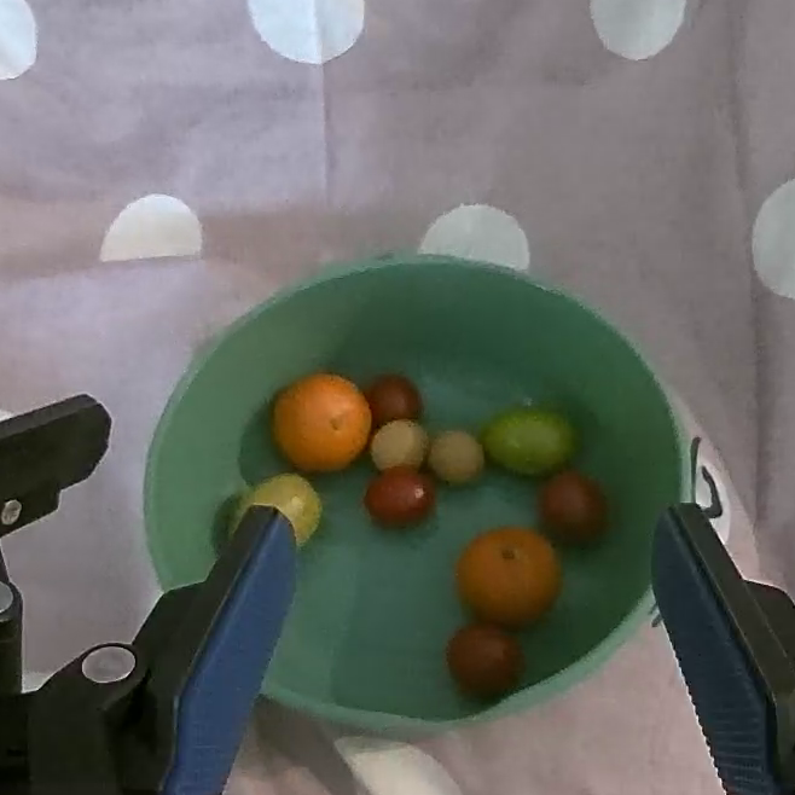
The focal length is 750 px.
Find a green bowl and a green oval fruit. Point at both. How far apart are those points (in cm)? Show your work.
Green bowl: at (486, 340), depth ≈ 34.8 cm
Green oval fruit: at (533, 444), depth ≈ 32.8 cm
Offset in the image plane ≈ 5.0 cm
Depth offset = 34.8 - 32.8 = 2.0 cm
Total distance = √(offset in the image plane² + depth offset²) = √(5.0² + 2.0²) = 5.4 cm
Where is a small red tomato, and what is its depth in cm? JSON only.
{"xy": [399, 498], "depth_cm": 31.7}
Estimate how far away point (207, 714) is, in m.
0.068
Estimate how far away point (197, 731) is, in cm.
6.5
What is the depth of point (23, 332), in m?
0.404
